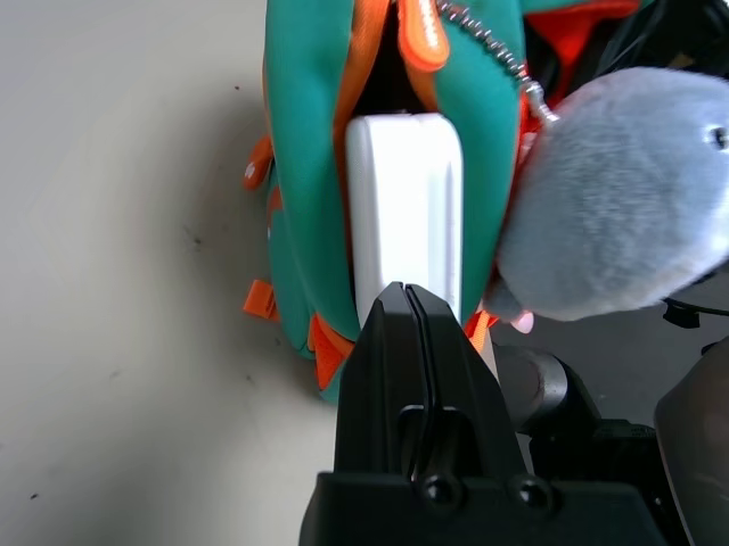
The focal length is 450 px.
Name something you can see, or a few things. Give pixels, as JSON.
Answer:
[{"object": "pencil case", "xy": [408, 204]}, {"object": "chain", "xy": [491, 43]}]

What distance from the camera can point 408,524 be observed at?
0.056 meters

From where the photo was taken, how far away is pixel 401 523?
56 mm
